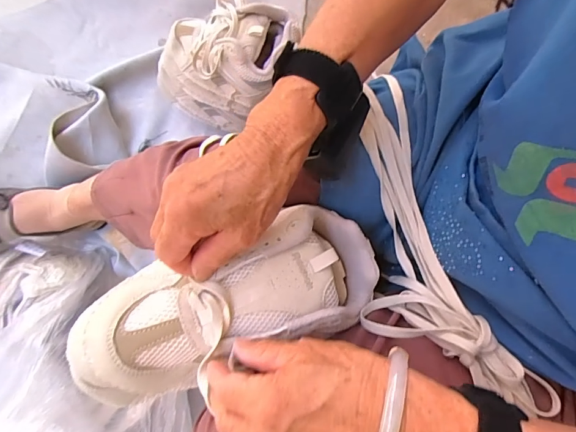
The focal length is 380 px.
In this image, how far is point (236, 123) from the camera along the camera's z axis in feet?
2.183

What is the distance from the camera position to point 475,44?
0.338 meters

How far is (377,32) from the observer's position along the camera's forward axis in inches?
9.64

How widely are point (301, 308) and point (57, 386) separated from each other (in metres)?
0.400

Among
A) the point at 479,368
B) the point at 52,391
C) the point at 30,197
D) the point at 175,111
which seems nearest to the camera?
the point at 479,368

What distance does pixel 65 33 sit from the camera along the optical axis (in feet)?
2.619

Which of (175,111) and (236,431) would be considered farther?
(175,111)

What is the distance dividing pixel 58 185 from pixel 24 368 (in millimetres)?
292

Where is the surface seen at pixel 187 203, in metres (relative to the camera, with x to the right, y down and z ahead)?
(-0.061, -0.008, 0.232)

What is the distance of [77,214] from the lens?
0.584 meters

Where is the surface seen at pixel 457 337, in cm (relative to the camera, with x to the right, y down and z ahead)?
(12.8, 9.2, 28.9)

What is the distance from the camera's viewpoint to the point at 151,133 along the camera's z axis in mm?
733

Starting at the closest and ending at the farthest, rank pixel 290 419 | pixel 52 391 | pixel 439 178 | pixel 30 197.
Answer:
pixel 290 419 → pixel 439 178 → pixel 52 391 → pixel 30 197

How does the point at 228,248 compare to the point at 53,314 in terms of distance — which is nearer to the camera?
the point at 228,248

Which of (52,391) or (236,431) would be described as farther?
(52,391)

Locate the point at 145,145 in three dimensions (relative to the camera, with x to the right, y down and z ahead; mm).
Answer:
(-273, -134, 729)

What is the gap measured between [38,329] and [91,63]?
53.7 centimetres

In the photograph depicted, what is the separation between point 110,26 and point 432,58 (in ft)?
2.370

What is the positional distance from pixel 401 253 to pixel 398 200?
0.048 metres

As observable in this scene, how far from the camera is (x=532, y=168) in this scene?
22.7 cm

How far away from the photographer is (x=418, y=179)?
0.338 m

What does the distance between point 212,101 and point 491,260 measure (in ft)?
1.619

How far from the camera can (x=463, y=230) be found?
28.9cm
